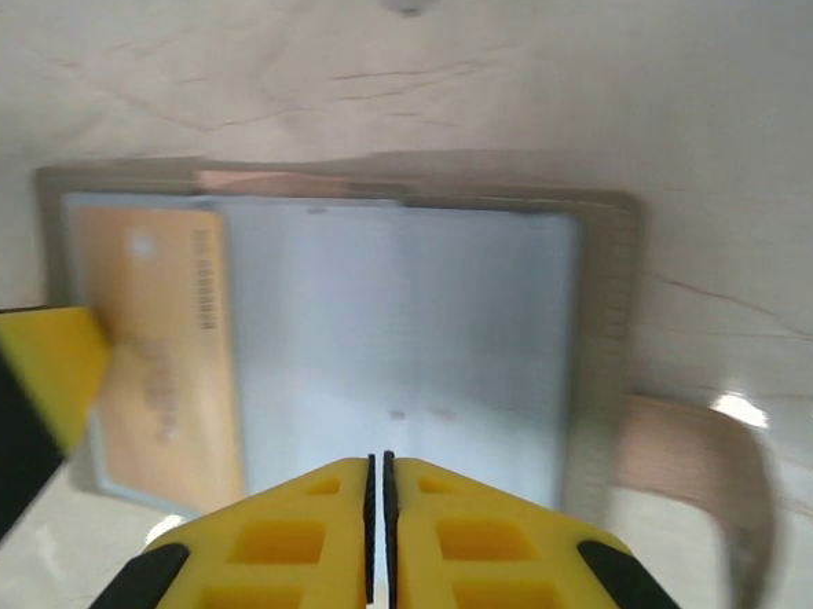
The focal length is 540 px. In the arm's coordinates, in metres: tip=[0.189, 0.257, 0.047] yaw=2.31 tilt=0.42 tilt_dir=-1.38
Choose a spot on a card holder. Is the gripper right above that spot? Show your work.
Card holder: pixel (405, 323)
Spot straight below the gripper: (431, 401)
Error right in the picture ~ -0.006 m
Error up in the picture ~ 0.018 m
Picture right, in the arm's axes = (cos(yaw), sin(yaw)) = (cos(2.31), sin(2.31)) = (-0.674, 0.739)
Picture up, in the arm's axes = (-sin(yaw), cos(yaw)) = (-0.739, -0.674)
Move = error right * picture right + error up * picture up = -0.006 * (-0.674, 0.739) + 0.018 * (-0.739, -0.674) = (-0.009, -0.017) m
Goal = tip + move = (0.189, 0.257) + (-0.009, -0.017) = (0.180, 0.240) m
Distance to move = sqrt((-0.009)**2 + (-0.017)**2) = 0.019 m
Lined up (within 0.02 m)? 0.019 < 0.02, so yes
